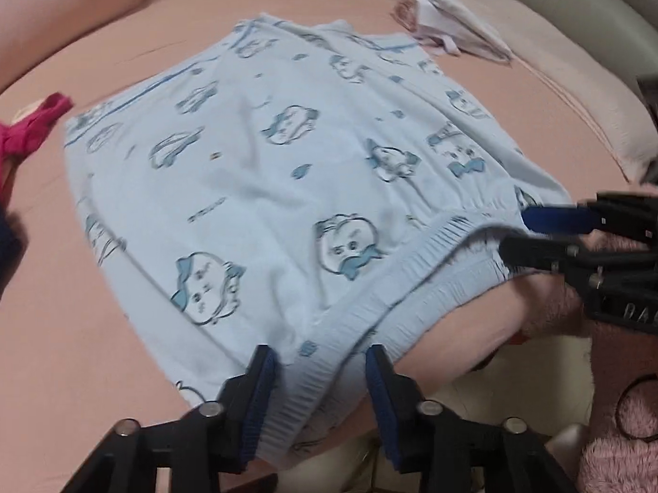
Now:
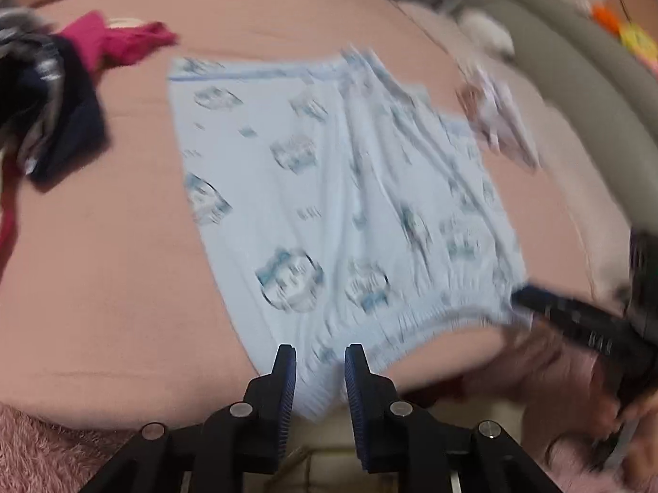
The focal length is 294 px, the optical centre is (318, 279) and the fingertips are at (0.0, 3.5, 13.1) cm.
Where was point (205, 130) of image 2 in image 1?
[95, 175]
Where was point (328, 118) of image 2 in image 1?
[218, 94]
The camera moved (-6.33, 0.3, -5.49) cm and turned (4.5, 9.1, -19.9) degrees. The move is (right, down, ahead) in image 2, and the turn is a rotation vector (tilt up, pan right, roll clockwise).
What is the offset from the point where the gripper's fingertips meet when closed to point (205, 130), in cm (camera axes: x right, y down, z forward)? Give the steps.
In image 1: (95, 175)
Lens distortion: too large to triangulate
Depth by eye ≈ 19.2 cm
Right of the camera ≈ -8.7 cm
Down from the camera ≈ -11.4 cm
From the fingertips = (right, down, depth) - fingertips = (-8.7, -11.4, 19.2) - (0.0, 3.5, 13.1) = (-8.7, -14.9, 6.1) cm
Would closing now pinch that exact spot? no
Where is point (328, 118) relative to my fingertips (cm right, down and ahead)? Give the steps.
In image 1: (218, 94)
Lens distortion: significant, but it mostly cancels in the depth
Without the rotation = (218, 94) rotated by (-4.5, -9.1, 19.9) degrees = (237, 86)
Shift in x = 237 - 328 = -91 px
Pixels from centre = 237 - 318 = -81 px
Depth = (focal length * move right - pixels from centre * move ahead) / shift = (294 * (-6.33) - (-81) * (-5.49)) / (-91) = (-1861.02 - 444.69) / (-91) = -2305.71 / (-91) = 25.3 cm
Right of the camera ≈ 0.9 cm
Down from the camera ≈ -15.6 cm
From the fingertips = (right, down, depth) - fingertips = (0.9, -15.6, 25.3) - (0.0, 3.5, 13.1) = (0.9, -19.1, 12.2) cm
Would closing now pinch that exact spot? no
